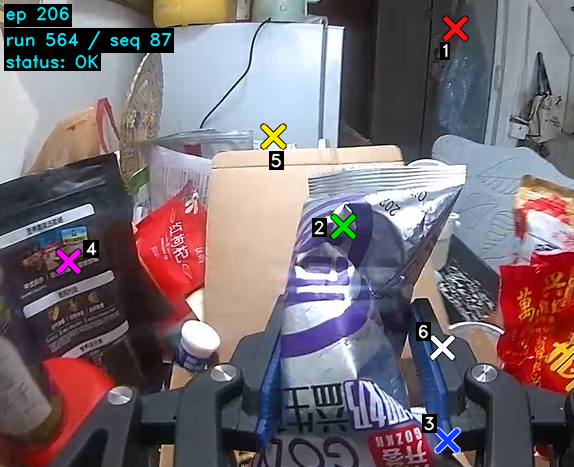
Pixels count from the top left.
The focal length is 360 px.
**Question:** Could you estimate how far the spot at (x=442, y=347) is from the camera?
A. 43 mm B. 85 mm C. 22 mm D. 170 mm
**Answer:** B

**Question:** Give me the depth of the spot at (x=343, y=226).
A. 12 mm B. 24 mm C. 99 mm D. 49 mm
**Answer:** C

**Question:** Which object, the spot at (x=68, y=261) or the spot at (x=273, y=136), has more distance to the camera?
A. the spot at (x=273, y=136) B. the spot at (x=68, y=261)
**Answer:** A

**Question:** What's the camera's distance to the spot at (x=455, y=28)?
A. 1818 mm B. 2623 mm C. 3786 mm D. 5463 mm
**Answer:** A

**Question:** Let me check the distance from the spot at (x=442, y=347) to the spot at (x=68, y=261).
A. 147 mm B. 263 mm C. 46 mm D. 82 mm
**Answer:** B

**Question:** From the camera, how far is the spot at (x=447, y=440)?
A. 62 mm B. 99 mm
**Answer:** A

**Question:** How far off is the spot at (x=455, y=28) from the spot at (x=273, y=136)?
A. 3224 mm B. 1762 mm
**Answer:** B

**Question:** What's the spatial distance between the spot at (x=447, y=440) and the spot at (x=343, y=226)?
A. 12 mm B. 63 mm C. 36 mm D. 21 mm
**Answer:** B

